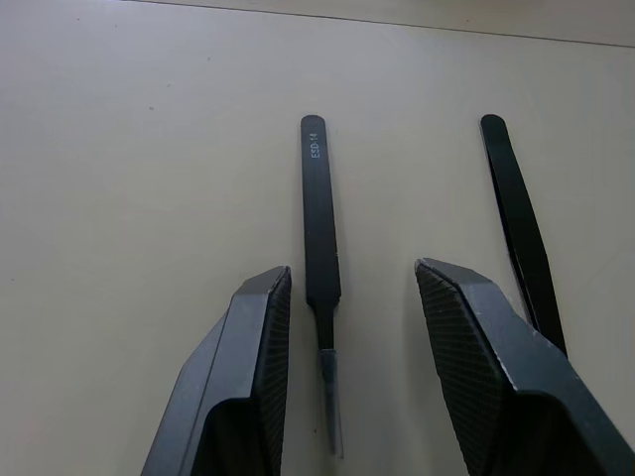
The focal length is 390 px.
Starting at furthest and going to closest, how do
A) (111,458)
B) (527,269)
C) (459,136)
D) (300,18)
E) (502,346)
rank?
(300,18) → (459,136) → (527,269) → (111,458) → (502,346)

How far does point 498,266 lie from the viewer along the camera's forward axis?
0.375 ft

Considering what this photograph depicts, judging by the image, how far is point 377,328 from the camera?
100 millimetres

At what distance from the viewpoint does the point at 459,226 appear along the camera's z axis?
121 millimetres

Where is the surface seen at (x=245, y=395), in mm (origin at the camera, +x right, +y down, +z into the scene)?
(-10, 23, 57)

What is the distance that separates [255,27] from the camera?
17.9cm

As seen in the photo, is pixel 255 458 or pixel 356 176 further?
pixel 356 176

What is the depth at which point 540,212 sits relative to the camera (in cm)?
12.5

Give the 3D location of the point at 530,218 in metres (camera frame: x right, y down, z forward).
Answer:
(0.068, -0.006, 0.124)

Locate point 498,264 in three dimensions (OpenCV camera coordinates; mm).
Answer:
(54, 8, 115)

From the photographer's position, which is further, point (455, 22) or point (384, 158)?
point (455, 22)

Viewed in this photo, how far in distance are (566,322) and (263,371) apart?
8.7 centimetres

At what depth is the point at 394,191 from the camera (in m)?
0.13

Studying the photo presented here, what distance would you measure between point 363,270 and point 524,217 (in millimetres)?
57

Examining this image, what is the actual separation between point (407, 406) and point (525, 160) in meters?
0.10

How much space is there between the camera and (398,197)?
125mm

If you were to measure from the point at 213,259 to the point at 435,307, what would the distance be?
0.199 ft

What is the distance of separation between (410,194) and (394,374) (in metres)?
0.06

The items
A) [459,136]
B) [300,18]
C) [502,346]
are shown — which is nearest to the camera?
[502,346]

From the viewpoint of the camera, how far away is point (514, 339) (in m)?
0.06

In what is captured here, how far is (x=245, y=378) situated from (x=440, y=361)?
46 mm

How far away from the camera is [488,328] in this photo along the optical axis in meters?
0.06

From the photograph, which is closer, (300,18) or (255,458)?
(255,458)
